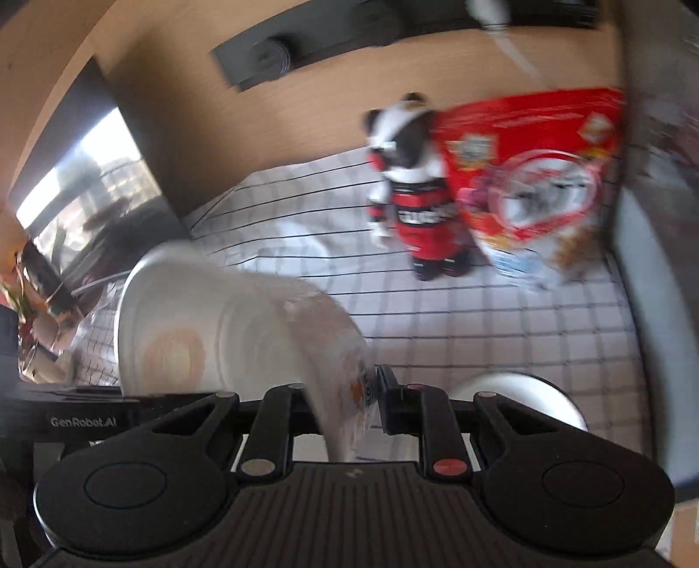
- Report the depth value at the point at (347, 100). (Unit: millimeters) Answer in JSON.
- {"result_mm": 383}
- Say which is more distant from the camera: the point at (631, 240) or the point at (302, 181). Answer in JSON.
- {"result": "point at (302, 181)"}
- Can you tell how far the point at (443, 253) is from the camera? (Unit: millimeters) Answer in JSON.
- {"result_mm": 396}
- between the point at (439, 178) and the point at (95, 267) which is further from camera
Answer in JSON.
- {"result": "point at (95, 267)"}
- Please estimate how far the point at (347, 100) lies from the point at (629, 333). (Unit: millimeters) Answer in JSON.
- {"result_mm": 472}
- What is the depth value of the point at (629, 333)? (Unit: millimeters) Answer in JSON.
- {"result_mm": 292}
